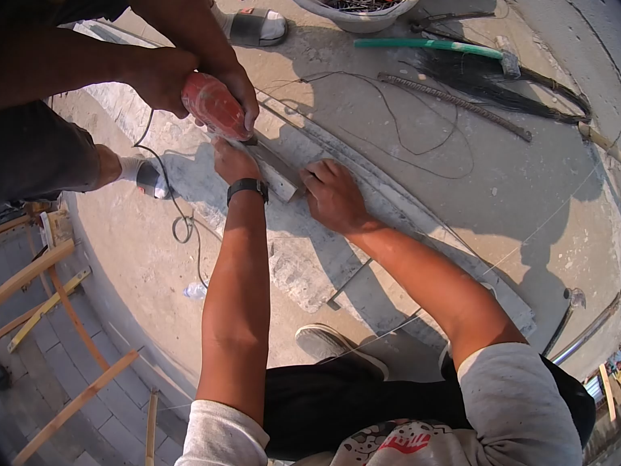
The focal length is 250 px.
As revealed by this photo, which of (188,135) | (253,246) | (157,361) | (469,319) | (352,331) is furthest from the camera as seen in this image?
(157,361)

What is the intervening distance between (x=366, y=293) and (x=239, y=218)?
313mm

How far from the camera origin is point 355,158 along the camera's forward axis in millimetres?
475

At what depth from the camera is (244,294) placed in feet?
1.00

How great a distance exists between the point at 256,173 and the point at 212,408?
1.121ft

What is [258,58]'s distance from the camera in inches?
18.92

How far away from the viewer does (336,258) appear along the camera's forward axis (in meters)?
0.49

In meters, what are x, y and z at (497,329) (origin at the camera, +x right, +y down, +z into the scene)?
(0.197, 0.102, 0.192)

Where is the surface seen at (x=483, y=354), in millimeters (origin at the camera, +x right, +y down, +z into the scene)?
(175, 122, 183)

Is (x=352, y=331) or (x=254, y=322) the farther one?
(x=352, y=331)

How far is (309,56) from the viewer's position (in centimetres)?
45.3

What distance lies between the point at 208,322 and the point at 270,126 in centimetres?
38.7

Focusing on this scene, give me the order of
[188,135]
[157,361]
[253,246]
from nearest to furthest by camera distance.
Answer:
[253,246]
[188,135]
[157,361]

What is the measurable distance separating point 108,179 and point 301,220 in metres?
0.48

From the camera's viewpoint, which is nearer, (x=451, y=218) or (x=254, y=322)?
(x=254, y=322)

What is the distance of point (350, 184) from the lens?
425mm

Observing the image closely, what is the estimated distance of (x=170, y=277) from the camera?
2.479 feet

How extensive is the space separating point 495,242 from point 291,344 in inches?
23.73

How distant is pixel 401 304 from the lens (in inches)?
19.32

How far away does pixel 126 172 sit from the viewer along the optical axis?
0.54 m

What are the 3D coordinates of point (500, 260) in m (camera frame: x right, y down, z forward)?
(0.426, 0.060, 0.436)

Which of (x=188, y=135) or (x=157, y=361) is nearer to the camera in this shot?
(x=188, y=135)

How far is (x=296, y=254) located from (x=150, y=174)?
488 mm
